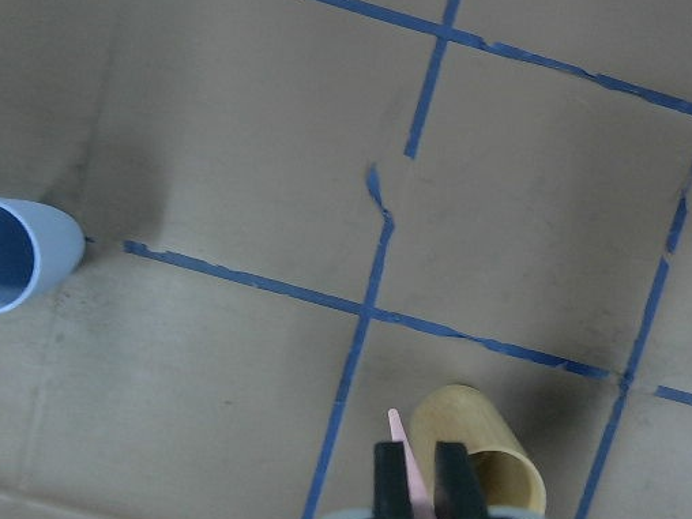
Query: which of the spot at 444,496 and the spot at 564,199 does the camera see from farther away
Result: the spot at 564,199
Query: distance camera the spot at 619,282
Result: around 53.1 centimeters
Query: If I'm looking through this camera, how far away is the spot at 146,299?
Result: around 53.9 centimeters
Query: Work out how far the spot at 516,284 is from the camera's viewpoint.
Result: around 53.2 centimeters
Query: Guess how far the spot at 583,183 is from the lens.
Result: around 52.0 centimeters
